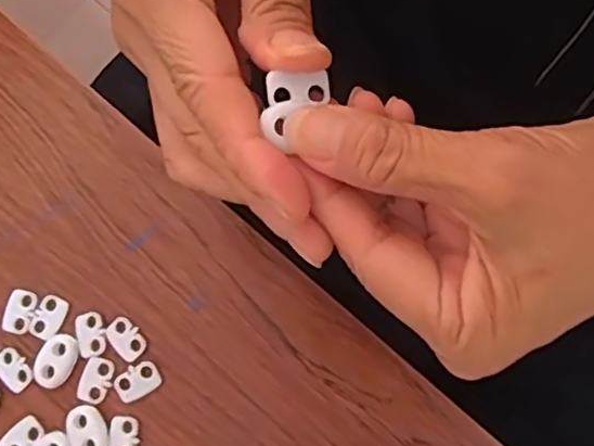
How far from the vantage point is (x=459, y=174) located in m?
0.168

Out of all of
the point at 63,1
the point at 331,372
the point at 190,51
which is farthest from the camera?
the point at 63,1

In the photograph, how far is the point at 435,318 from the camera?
0.185m

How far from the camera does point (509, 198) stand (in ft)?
0.534

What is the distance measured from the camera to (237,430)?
28.2 centimetres

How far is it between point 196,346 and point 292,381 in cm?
4.4

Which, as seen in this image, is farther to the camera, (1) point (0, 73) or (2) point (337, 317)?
(1) point (0, 73)

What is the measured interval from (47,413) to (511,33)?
0.273 meters

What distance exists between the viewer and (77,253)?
0.995ft

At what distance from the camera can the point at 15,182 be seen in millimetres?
312

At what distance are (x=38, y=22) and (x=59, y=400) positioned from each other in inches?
29.63

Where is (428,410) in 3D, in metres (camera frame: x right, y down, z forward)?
(0.054, 0.077, 0.275)

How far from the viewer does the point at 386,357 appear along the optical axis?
281 millimetres

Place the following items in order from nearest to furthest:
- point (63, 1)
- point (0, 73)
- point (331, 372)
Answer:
point (331, 372), point (0, 73), point (63, 1)

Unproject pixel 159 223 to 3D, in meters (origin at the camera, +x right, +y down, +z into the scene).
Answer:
(-0.061, 0.000, 0.302)

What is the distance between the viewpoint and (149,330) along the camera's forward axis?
0.292 meters

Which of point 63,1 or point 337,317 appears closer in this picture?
point 337,317

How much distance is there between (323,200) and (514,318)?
0.202ft

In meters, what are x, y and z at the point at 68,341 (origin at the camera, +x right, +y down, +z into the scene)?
(-0.098, 0.051, 0.292)

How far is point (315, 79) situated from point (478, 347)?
88 mm

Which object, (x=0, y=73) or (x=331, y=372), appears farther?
(x=0, y=73)

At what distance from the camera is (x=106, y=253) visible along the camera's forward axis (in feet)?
0.990

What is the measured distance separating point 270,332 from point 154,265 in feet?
0.196
